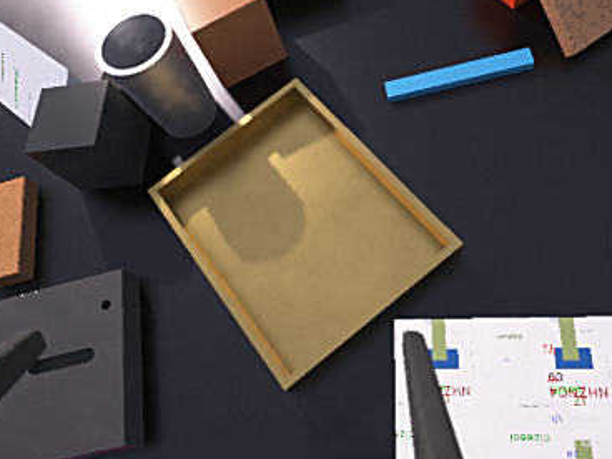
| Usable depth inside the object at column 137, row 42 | 2.4 in |
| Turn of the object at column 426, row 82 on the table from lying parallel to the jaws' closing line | 9° |
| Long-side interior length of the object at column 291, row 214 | 5.9 in |
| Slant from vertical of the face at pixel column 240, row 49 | 0° |
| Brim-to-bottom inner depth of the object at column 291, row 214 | 0.5 in |
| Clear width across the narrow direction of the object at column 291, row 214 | 4.4 in |
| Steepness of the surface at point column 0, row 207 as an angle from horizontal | 0° |
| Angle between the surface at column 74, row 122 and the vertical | 90° |
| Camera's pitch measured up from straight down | 28° |
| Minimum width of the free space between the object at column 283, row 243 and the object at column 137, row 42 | 1.1 in |
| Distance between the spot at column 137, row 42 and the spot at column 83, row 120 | 2.4 in |
